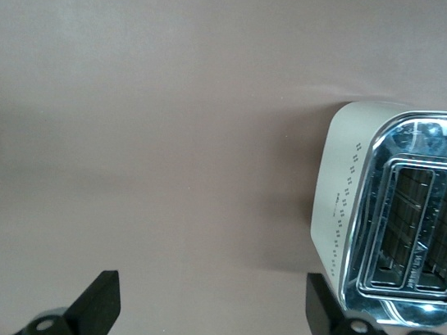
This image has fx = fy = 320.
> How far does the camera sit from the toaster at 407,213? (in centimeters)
33.3 centimeters
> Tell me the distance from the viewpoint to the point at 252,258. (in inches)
21.5 inches
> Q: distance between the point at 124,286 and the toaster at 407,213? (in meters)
0.472 meters
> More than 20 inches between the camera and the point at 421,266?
no
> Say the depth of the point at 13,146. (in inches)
20.1 inches
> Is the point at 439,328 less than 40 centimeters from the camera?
no
